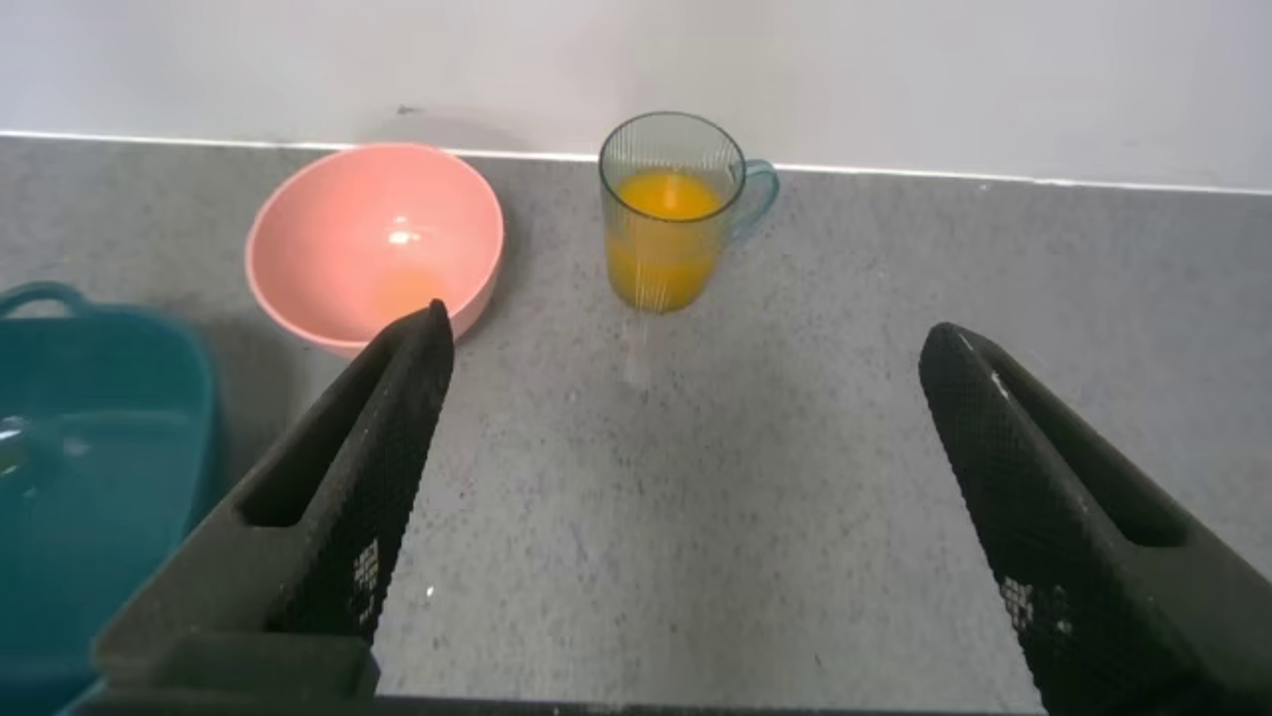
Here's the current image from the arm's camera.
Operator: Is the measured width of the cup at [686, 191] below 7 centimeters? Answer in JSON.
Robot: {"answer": false}
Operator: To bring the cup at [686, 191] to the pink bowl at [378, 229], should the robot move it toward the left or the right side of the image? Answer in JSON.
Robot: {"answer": "left"}
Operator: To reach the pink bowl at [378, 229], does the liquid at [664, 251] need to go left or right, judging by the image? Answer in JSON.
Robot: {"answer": "left"}
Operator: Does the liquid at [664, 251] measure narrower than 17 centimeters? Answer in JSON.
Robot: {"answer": true}
